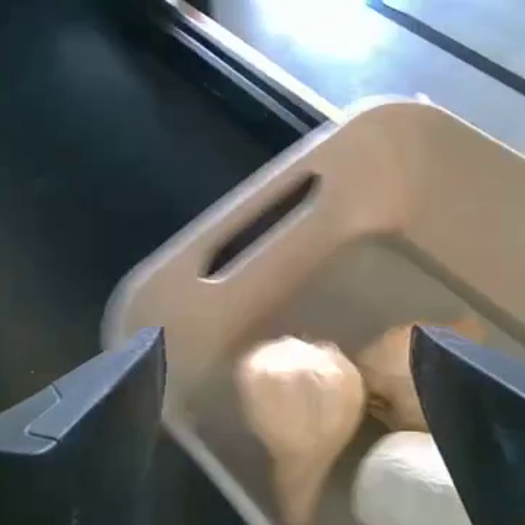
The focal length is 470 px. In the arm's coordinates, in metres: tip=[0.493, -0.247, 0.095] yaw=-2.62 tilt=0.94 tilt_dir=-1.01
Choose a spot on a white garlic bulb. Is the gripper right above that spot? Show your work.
White garlic bulb: at (299, 384)
Where the gripper would land: (294, 407)
Offset right in the picture ≈ 0.002 m
Offset up in the picture ≈ 0.007 m
Picture right, in the arm's axes = (cos(yaw), sin(yaw)) = (cos(-2.62), sin(-2.62)) = (-0.867, -0.498)
Picture up, in the arm's axes = (-sin(yaw), cos(yaw)) = (0.498, -0.867)
Move = offset right × picture right + offset up × picture up = 0.002 × (-0.867, -0.498) + 0.007 × (0.498, -0.867) = (0.002, -0.007) m
New position = tip + move = (0.493, -0.247) + (0.002, -0.007) = (0.495, -0.254) m
Length of the move = √(0.002² + (-0.007)²) = 0.007 m
Lined up (within 0.02 m)? 0.007 < 0.02, so yes
